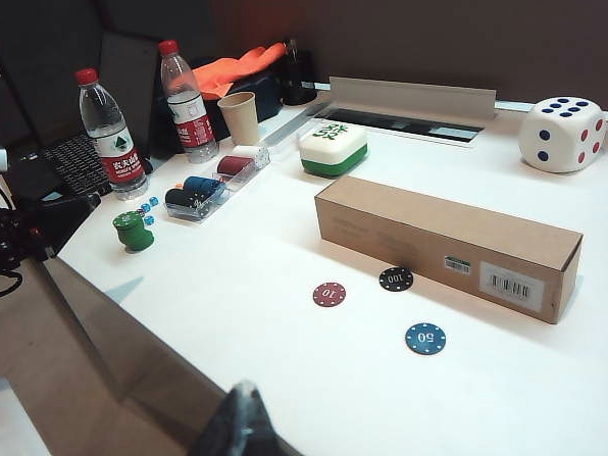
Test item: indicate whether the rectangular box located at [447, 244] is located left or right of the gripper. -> Hmm, right.
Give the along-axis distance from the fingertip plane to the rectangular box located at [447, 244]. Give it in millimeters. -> 338 millimeters along the approach axis.
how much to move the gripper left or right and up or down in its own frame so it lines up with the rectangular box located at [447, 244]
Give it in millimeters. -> Shift 170 millimeters to the right and 204 millimeters down.
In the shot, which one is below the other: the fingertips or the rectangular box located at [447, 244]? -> The fingertips appear below the rectangular box located at [447, 244] in the shot.
